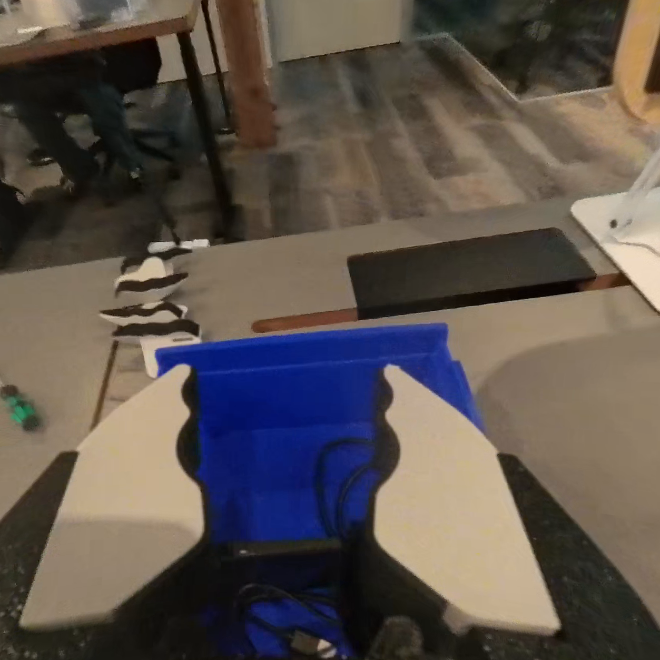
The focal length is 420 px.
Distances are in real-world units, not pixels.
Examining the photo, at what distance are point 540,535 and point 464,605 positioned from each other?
2.2cm

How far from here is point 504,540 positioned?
0.233 ft

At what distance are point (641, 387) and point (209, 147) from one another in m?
1.875

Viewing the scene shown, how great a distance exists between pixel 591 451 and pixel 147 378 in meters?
0.404

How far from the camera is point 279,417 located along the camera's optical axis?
0.359m

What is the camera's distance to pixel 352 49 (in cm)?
356.2

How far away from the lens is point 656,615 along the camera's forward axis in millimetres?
263

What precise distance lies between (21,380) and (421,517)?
1.606 ft

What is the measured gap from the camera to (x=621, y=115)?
7.964 feet

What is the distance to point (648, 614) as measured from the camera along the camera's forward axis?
6.1 cm

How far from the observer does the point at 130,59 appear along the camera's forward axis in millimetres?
1398

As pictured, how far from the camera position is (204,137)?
1865 mm

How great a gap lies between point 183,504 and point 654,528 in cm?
36.0

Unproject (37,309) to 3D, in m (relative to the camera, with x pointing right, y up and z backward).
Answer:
(-0.366, 0.020, -0.500)

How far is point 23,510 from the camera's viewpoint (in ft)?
0.220

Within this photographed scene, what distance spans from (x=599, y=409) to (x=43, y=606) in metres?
0.421

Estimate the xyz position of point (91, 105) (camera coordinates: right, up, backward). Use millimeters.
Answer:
(-1022, 914, -1871)

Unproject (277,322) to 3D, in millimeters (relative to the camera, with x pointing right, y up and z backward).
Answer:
(-62, 3, -473)
